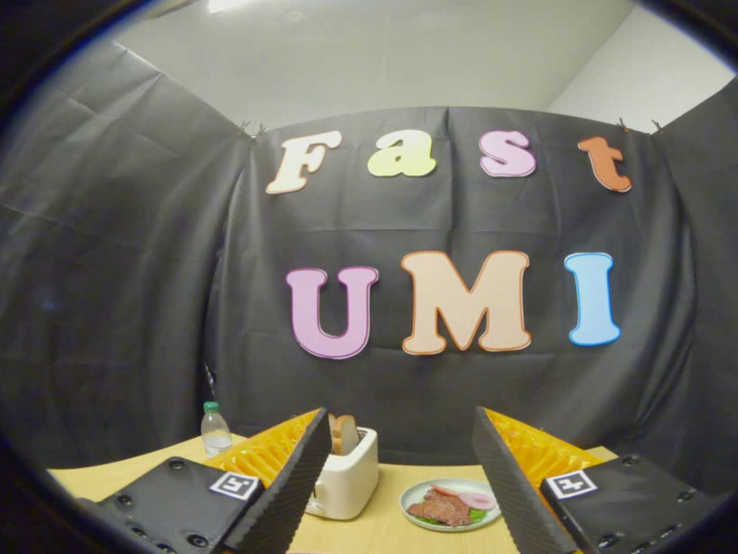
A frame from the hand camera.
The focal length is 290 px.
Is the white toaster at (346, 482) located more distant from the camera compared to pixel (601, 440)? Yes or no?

No.

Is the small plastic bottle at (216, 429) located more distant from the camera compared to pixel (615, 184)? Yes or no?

No.

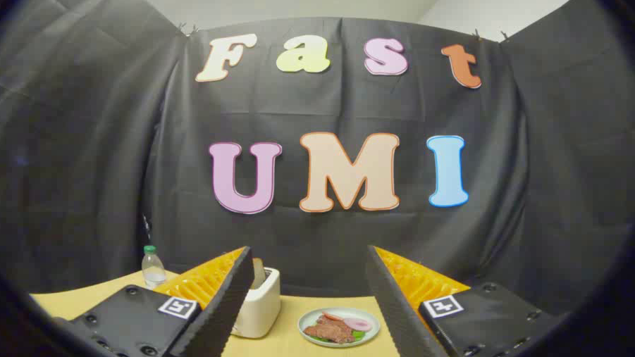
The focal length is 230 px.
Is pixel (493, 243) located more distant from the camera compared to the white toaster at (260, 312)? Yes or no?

Yes.

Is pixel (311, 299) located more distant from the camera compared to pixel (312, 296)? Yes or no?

No.

